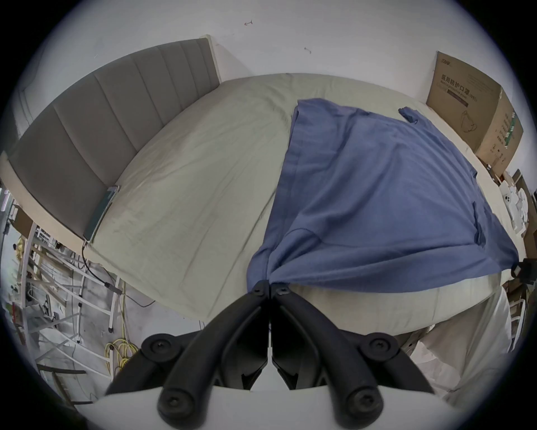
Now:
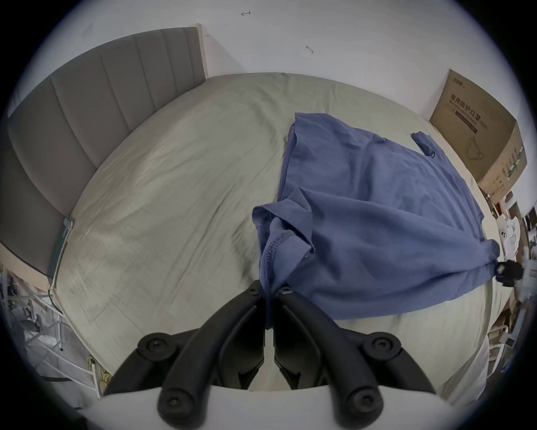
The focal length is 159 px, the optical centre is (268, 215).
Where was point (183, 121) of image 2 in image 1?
[213, 112]
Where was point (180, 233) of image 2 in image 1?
[226, 165]
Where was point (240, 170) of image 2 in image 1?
[263, 133]
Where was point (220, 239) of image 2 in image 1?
[253, 164]
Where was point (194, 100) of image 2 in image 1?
[217, 99]
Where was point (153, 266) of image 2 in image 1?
[205, 185]
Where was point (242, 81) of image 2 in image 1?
[253, 82]
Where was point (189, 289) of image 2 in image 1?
[232, 190]
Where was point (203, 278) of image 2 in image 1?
[243, 183]
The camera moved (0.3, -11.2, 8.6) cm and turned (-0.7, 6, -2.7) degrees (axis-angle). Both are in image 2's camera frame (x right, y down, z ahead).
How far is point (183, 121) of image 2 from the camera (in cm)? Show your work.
Same point in image 1: (213, 112)
Lens distortion: too large to triangulate
Estimated depth ≈ 31.0 cm
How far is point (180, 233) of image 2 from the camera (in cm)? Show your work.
Same point in image 1: (226, 165)
Lens distortion: too large to triangulate
Estimated depth ≈ 16.0 cm
